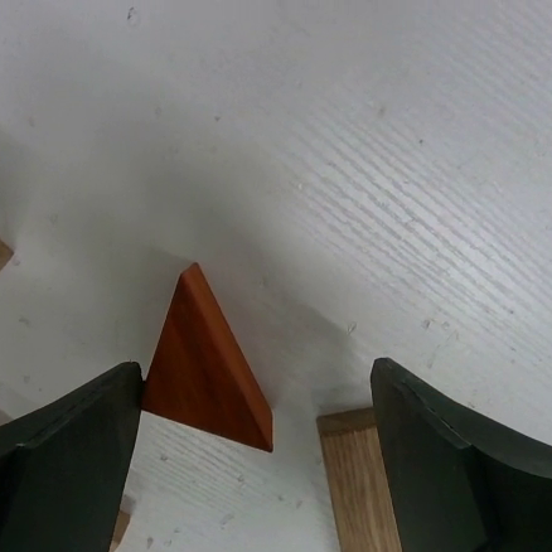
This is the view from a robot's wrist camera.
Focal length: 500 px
If the camera image is displayed rotated a half-turn, which side, right or left, would the shorter tan rectangular wooden block at column 350, row 444 be on relative to the orange triangle? Left.
Once the picture is given a quarter turn to the right, is the shorter tan rectangular wooden block at column 350, row 444 positioned higher or lower than the orange triangle? Lower.
